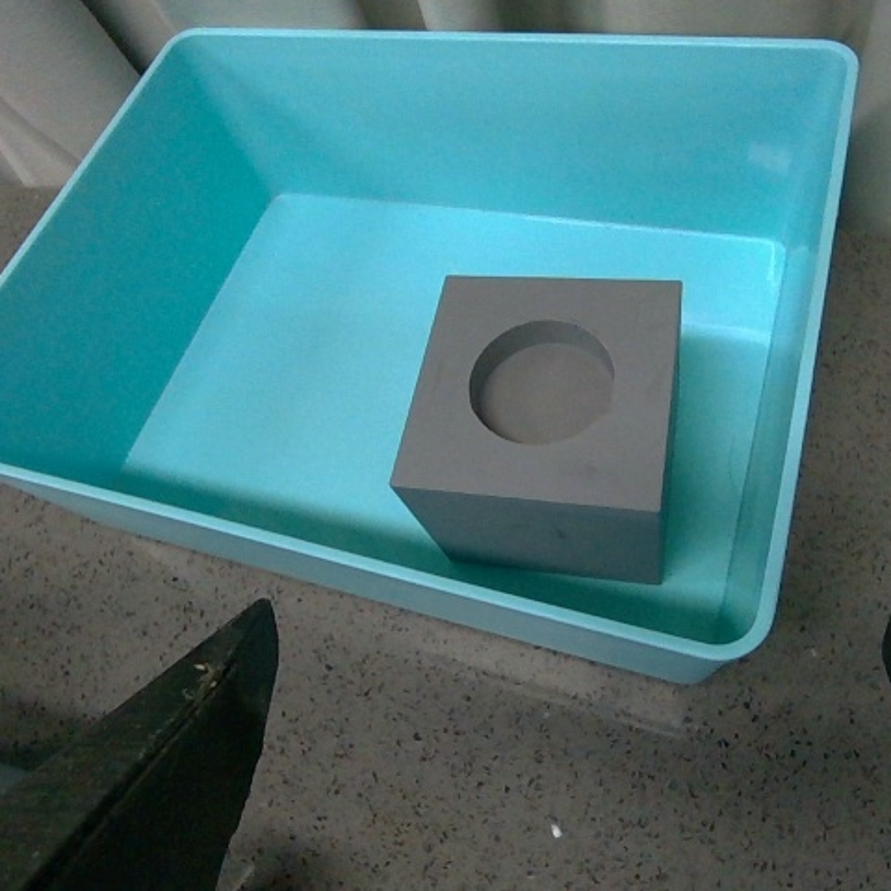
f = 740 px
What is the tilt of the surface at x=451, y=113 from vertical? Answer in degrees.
2

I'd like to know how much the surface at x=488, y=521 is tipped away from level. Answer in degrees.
90

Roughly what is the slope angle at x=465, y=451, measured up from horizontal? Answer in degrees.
0

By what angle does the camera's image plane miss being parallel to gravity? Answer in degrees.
58

